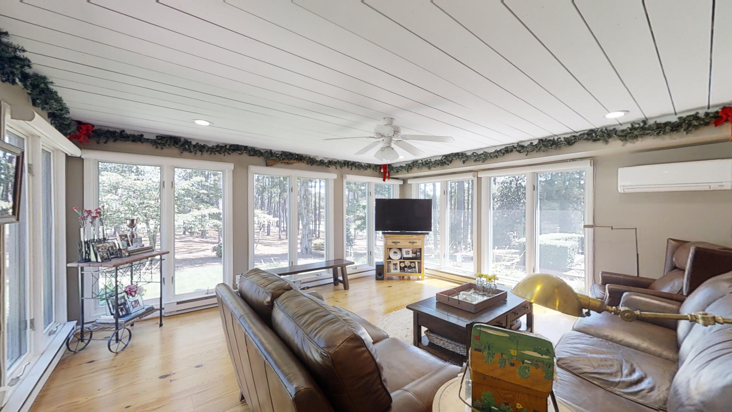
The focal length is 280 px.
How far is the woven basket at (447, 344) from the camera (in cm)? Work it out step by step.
Edge pixels: (425, 334), (466, 351)
Physical span ≈ 38.1 cm
Span in pixels = sqrt((466 - 425)^2 + (351 - 334)^2) = 44 px
Depth = focal length * physical span / span in pixels = 280 * 38.1 / 44 = 242.5 cm
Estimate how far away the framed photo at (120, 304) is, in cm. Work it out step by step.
Edge pixels: (113, 296), (120, 317)
Physical span ≈ 22.0 cm
Span in pixels = sqrt((120 - 113)^2 + (317 - 296)^2) = 22 px
Depth = focal length * physical span / span in pixels = 280 * 22.0 / 22 = 280.0 cm
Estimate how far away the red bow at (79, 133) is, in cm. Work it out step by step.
Edge pixels: (88, 123), (81, 143)
Physical span ≈ 23.1 cm
Span in pixels = sqrt((88 - 81)^2 + (143 - 123)^2) = 21 px
Depth = focal length * physical span / span in pixels = 280 * 23.1 / 21 = 308.0 cm
